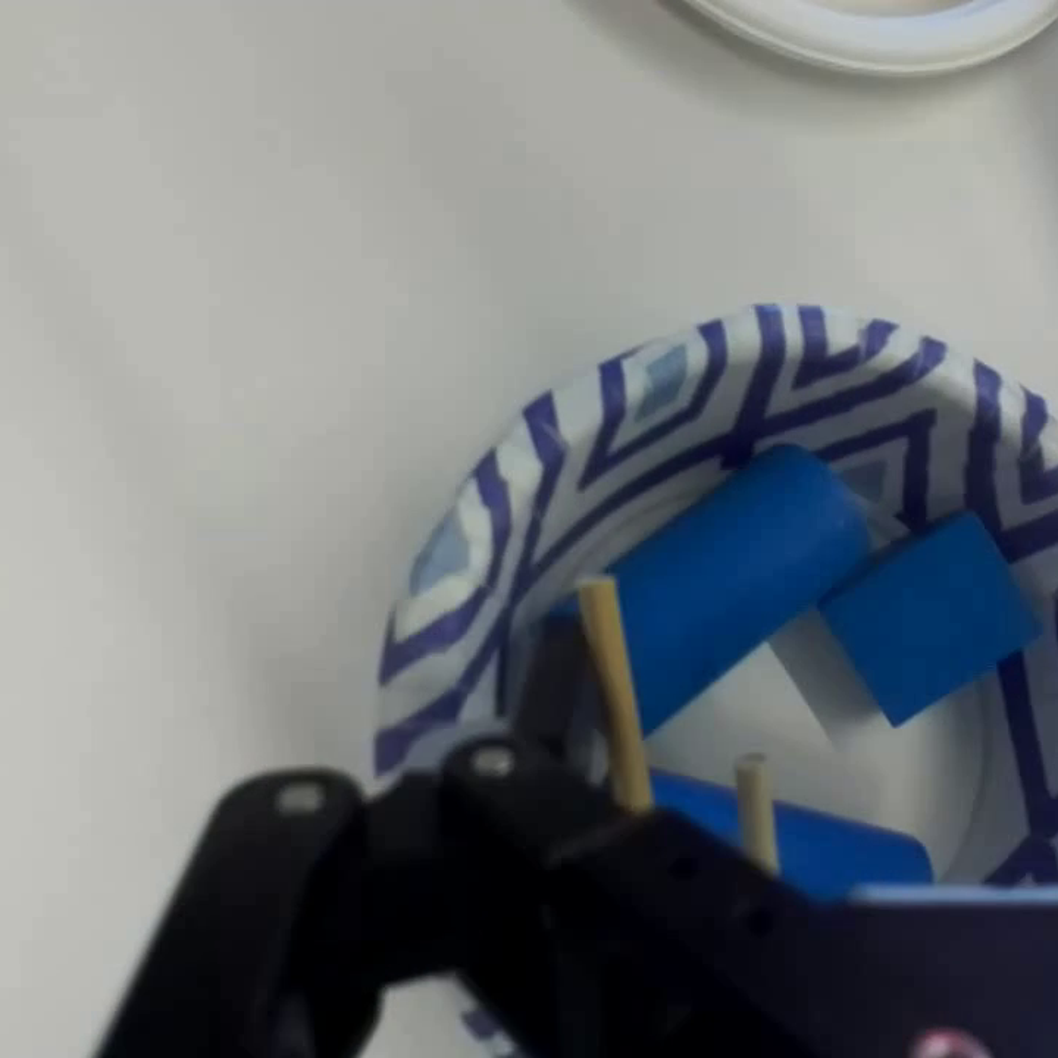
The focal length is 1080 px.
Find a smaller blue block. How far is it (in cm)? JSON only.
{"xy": [932, 619], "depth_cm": 21.7}
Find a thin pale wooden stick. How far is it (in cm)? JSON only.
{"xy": [598, 597], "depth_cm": 16.1}
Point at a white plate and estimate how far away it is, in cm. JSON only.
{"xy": [866, 49], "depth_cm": 23.9}
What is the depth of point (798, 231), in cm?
24.2
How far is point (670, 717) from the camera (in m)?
0.217
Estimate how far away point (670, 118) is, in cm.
23.6
